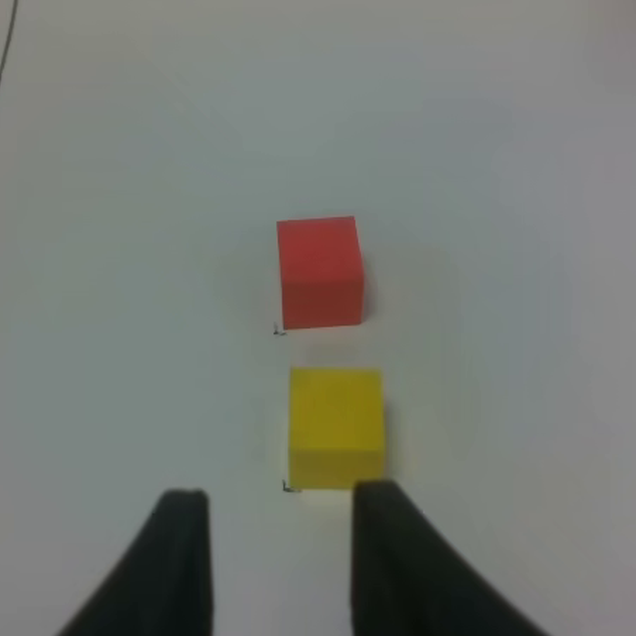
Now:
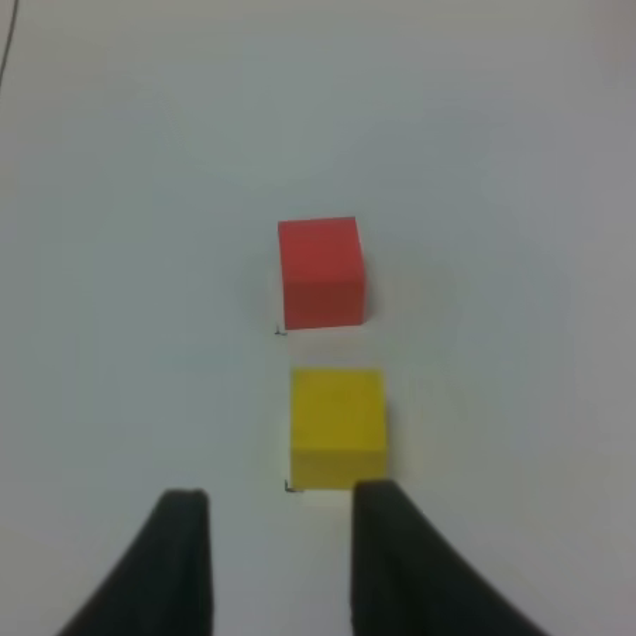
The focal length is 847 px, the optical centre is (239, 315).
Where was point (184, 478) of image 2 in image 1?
[182, 478]
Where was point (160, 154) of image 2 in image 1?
[158, 153]
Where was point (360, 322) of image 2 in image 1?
[359, 321]
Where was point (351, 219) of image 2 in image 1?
[350, 219]
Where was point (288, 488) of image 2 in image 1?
[286, 488]
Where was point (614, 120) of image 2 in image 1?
[612, 119]
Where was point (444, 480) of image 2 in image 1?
[443, 479]
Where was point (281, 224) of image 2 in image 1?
[279, 224]
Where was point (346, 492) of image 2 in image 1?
[345, 492]
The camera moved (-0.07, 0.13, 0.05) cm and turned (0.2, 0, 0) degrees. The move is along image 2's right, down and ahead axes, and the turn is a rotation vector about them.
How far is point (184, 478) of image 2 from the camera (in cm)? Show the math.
In image 1: (182, 478)
Lens distortion: small
With the camera's turn undone = (182, 478) rotated by (-0.2, 0, 0) degrees = (182, 481)
Disparity in y = 481 - 478 = 3 px, too small to triangulate
Depth by eye ~ 38.9 cm
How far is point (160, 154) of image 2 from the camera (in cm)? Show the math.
In image 1: (158, 153)
Lens distortion: small
With the camera's turn undone = (158, 153) rotated by (-0.2, 0, 0) degrees = (158, 156)
Disparity in x = 158 - 160 = -2 px, too small to triangulate
Depth by eye ~ 52.8 cm
